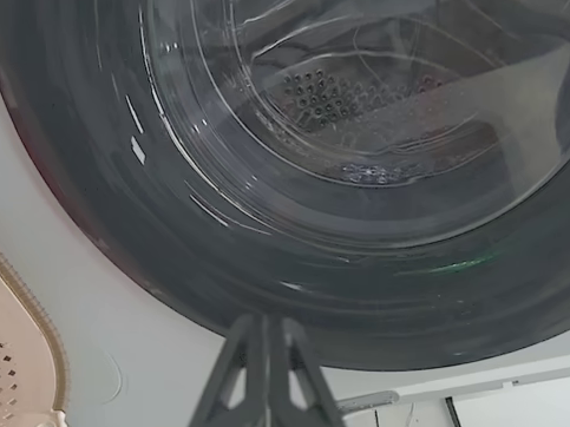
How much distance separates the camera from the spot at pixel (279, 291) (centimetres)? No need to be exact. Estimated at 40 centimetres.
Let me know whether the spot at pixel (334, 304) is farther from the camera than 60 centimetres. no
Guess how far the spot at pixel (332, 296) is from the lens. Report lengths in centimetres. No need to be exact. Roughly 40 centimetres from the viewpoint.
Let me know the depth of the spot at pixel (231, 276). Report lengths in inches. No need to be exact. Close to 16 inches.
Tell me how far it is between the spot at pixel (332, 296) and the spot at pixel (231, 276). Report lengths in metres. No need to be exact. About 0.07 metres, straight-line.
